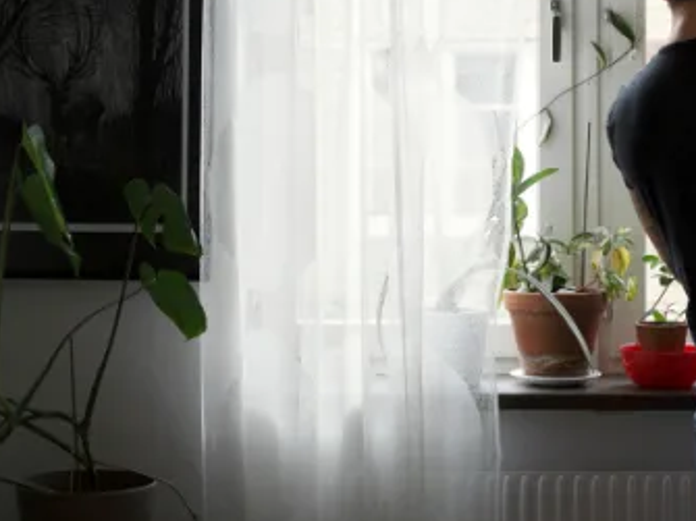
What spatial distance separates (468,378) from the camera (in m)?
3.39

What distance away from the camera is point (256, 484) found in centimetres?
344

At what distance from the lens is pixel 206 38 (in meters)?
3.42

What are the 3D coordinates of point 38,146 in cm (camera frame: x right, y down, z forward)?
(-50, -18, 313)

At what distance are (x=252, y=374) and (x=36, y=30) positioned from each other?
0.72 m

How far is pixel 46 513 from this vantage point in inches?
124

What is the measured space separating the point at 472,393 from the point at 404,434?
0.14m

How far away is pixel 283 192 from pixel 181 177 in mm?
203

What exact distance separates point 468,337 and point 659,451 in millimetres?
470

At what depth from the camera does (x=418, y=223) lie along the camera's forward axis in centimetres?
336

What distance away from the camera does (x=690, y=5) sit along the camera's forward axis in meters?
2.73

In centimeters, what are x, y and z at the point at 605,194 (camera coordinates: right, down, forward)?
(49, -13, 373)

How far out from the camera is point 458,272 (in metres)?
3.39

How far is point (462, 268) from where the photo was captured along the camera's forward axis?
3391mm

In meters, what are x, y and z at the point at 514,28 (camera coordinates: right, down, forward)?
(0.29, -0.41, 3.39)

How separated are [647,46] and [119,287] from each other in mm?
1107

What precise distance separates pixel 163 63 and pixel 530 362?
0.87m

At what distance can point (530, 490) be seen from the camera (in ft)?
11.4
